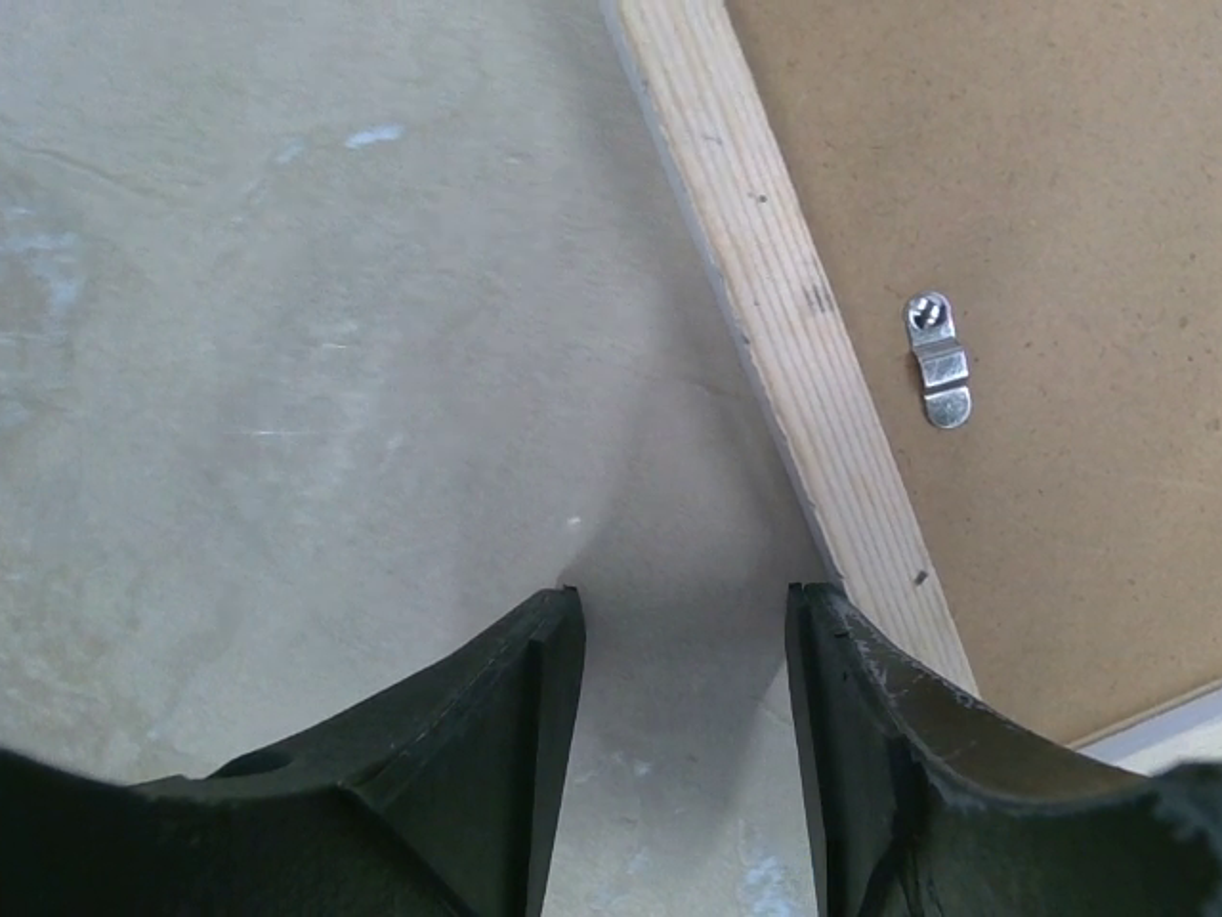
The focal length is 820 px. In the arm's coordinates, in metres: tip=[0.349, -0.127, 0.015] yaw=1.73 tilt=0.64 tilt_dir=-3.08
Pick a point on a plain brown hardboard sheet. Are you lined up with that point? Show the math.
Plain brown hardboard sheet: at (1200, 190)
Where the gripper would land if it went straight down: (688, 598)
Offset right in the image ≈ 0.085 m
Offset up in the image ≈ 0.073 m
Image right, in the arm's axes = (cos(yaw), sin(yaw)) = (cos(1.73), sin(1.73)) = (-0.159, 0.987)
Image up, in the arm's axes = (-sin(yaw), cos(yaw)) = (-0.987, -0.159)
Move = offset right × image right + offset up × image up = 0.085 × (-0.159, 0.987) + 0.073 × (-0.987, -0.159) = (-0.086, 0.072) m
Target = tip + move = (0.349, -0.127) + (-0.086, 0.072) = (0.263, -0.055) m
Distance to move = √((-0.086)² + 0.072²) = 0.112 m
Lined up (within 0.02 m)? 0.112 ≥ 0.02, so no
